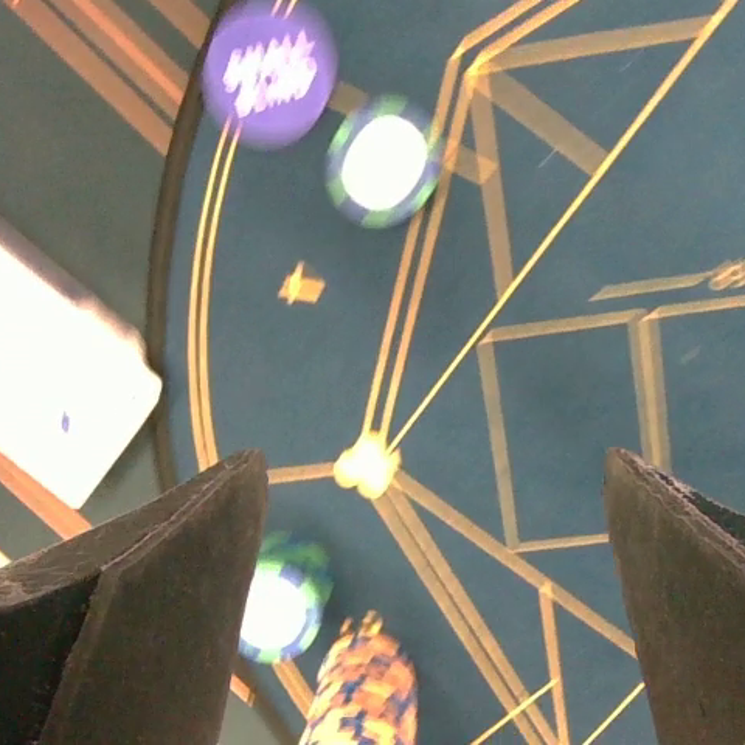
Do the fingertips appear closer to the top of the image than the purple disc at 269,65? No.
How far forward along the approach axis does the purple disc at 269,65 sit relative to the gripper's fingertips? Something like 6.7 inches.
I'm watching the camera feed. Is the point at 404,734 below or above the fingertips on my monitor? In the photo, the point at 404,734 is below the fingertips.
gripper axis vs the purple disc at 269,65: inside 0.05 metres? no
